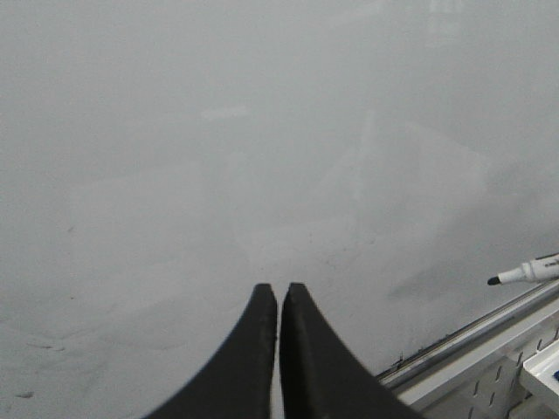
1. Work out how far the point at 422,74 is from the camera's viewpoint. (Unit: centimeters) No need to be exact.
28 cm.
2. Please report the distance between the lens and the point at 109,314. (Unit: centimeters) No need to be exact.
22 cm.
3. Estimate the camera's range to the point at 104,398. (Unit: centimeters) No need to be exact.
23 cm.
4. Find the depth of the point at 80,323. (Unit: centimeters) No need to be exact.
21 cm.
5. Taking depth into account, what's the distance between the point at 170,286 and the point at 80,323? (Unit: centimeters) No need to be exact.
5 cm.
